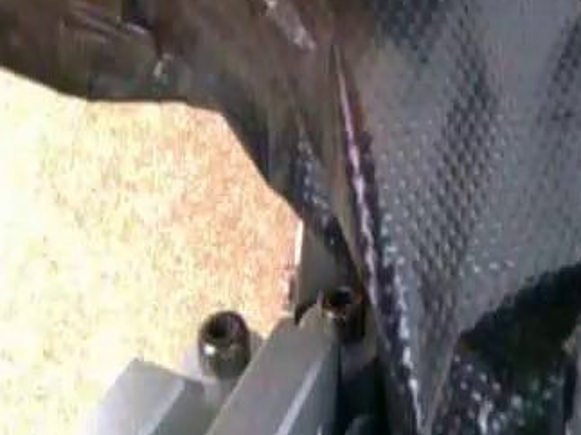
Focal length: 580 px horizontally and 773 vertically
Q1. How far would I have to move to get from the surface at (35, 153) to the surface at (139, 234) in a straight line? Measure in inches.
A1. 2 inches

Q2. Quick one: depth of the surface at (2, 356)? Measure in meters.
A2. 0.30 meters

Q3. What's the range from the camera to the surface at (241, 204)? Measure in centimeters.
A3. 32 centimeters

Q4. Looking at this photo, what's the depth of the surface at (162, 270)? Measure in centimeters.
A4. 31 centimeters

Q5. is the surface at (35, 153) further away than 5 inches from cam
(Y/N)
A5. Y

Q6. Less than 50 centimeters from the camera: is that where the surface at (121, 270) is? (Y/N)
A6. Y

